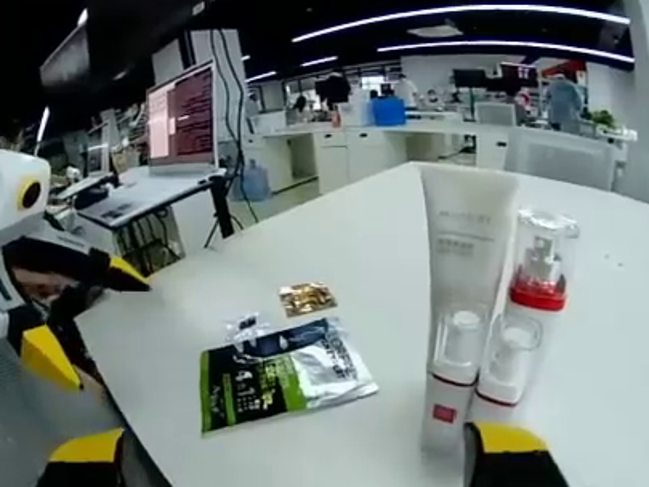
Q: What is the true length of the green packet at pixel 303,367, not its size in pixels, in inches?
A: Best guess, 6.2 in.
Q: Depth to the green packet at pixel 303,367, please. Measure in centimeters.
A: 31.7 cm.
